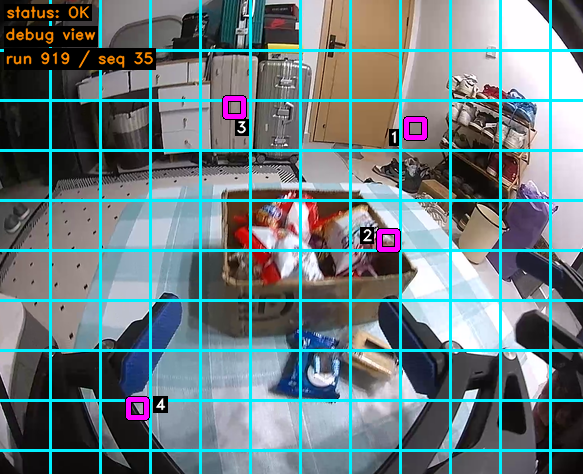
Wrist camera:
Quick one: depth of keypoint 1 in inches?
Approximately 78.7 inches
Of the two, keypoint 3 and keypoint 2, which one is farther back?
Keypoint 3
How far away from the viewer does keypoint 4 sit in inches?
Approximately 6.5 inches
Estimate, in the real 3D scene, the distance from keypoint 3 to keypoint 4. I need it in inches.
Approximately 62.5 inches
